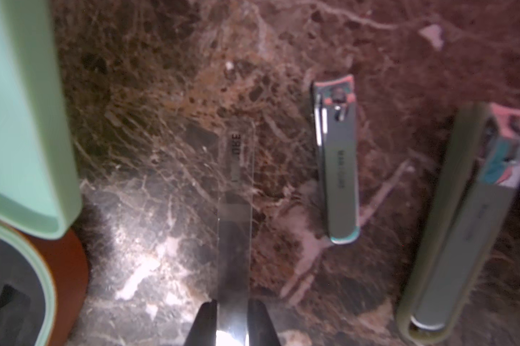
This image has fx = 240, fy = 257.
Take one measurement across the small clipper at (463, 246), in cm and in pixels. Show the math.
True size ≈ 8.4 cm
Opposite edges: (435, 342), (506, 107)
Size in the image = √((506 - 435)² + (342 - 107)²) = 245 px
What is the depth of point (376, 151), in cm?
9.1
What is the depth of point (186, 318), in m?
0.107
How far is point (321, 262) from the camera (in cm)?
9.9
